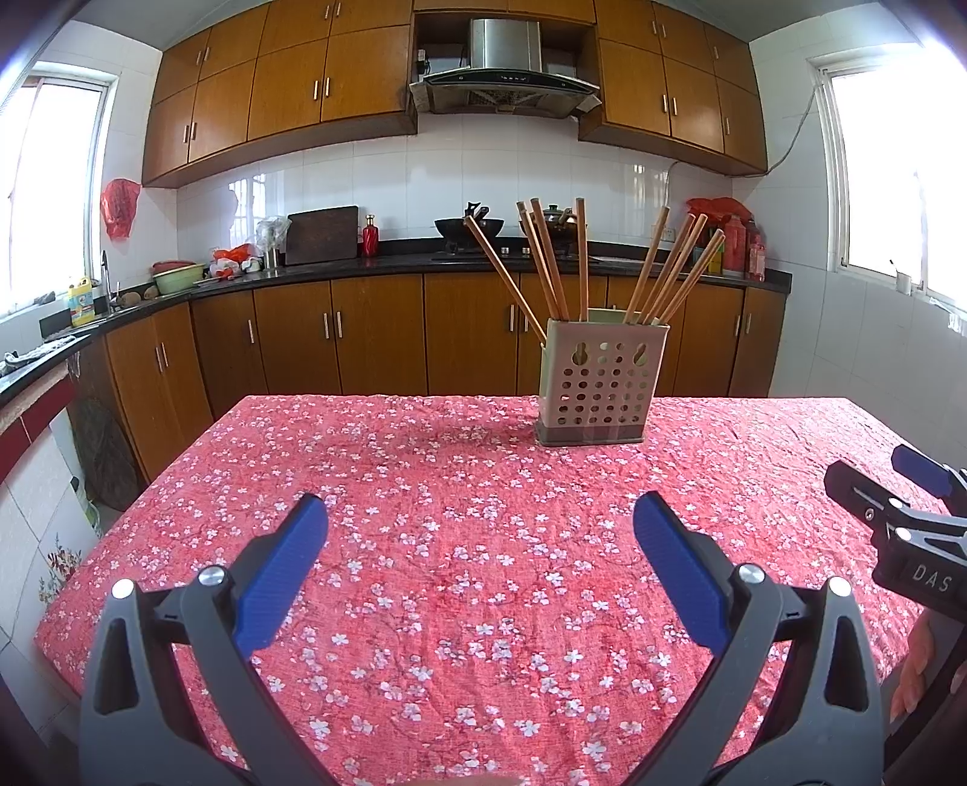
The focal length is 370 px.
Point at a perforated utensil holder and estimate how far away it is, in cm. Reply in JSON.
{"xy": [599, 367], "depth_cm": 36.7}
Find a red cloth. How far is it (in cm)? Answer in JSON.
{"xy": [481, 612], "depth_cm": 21.0}
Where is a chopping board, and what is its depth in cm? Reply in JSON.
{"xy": [320, 236], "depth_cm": 170.1}
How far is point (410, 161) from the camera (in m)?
1.65
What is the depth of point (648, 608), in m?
0.20
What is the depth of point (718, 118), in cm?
126.8
